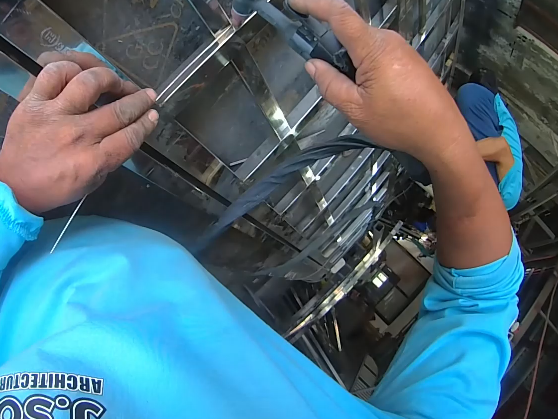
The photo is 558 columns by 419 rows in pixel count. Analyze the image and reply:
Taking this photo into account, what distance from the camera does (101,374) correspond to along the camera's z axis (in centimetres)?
14.4

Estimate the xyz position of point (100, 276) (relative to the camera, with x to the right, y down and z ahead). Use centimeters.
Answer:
(-14.8, 6.3, 22.7)

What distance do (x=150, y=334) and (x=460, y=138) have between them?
0.250 meters

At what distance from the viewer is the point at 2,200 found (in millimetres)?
156

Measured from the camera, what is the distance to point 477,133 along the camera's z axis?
1076mm

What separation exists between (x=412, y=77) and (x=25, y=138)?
0.275m

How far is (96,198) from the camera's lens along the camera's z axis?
0.336 metres

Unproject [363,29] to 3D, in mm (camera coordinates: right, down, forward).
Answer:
(64, -116, 177)

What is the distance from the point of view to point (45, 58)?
0.160 metres

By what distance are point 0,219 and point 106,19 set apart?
0.661ft

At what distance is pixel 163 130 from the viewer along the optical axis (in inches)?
11.44

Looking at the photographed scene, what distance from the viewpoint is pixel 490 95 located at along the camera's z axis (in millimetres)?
1029

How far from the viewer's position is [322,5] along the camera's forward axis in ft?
0.577

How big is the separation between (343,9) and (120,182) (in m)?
0.325

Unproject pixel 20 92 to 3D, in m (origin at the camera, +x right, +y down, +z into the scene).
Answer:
(-0.189, -0.083, 0.155)

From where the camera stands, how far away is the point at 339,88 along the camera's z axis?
211 millimetres
